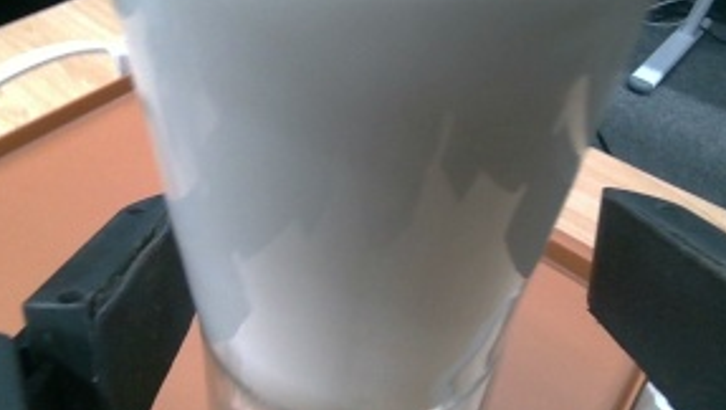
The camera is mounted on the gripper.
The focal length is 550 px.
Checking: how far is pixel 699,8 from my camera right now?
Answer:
1648 mm.
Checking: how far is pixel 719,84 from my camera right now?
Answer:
1560 mm.
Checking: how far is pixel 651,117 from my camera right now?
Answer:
1439 mm.
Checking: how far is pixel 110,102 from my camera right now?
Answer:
253 mm.
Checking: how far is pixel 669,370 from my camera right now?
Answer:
83 mm.
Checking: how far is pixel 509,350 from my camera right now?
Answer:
188 mm.
